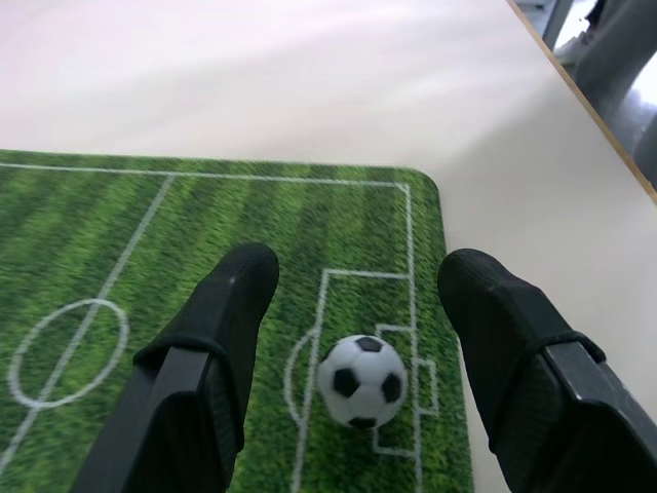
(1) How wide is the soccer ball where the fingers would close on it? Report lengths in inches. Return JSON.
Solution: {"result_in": 1.0}
